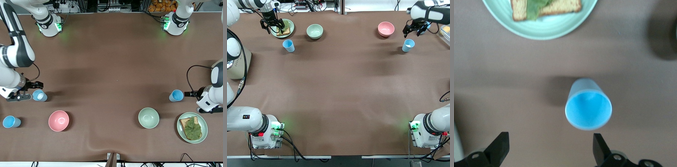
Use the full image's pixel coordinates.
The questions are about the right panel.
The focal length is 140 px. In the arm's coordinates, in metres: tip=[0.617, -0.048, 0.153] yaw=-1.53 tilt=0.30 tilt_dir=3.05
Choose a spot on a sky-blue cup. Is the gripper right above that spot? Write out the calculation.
Sky-blue cup: pixel (588, 105)
Where the gripper would land: (558, 87)
Offset right in the image ≈ 0.066 m
Offset up in the image ≈ -0.034 m
Image right, in the arm's axes = (cos(yaw), sin(yaw)) = (cos(-1.53), sin(-1.53)) = (0.041, -0.999)
Image up, in the arm's axes = (-sin(yaw), cos(yaw)) = (0.999, 0.041)
Move = offset right × image right + offset up × image up = 0.066 × (0.041, -0.999) + (-0.034) × (0.999, 0.041) = (-0.031, -0.067) m
Goal = tip + move = (0.617, -0.048) + (-0.031, -0.067) = (0.586, -0.115) m
Distance to move = √((-0.031)² + (-0.067)²) = 0.074 m
Lined up (within 0.02 m)? 0.074 ≥ 0.02, so no
